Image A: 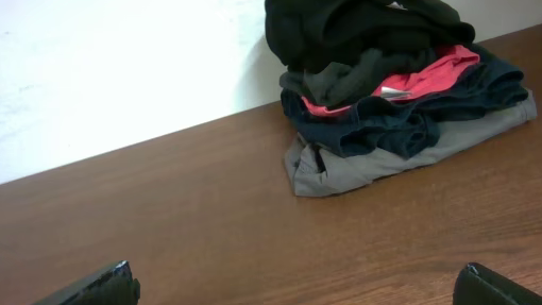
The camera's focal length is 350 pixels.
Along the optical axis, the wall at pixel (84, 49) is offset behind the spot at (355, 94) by 18.4 cm.
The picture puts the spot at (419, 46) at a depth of 37.4 cm.
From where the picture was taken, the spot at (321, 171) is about 37.1 cm away.
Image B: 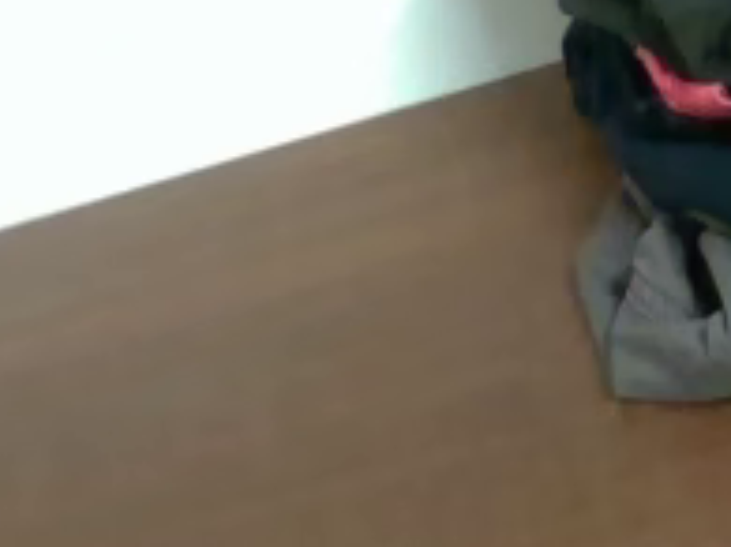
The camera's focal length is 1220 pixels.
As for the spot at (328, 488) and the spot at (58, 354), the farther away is the spot at (58, 354).
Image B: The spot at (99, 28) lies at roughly 61.8 cm from the camera.
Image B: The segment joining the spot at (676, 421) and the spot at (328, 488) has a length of 11.4 cm.
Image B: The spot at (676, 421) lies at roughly 36.4 cm from the camera.
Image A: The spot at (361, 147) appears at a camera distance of 36.5 cm.
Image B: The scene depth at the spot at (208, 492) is 42.4 cm.
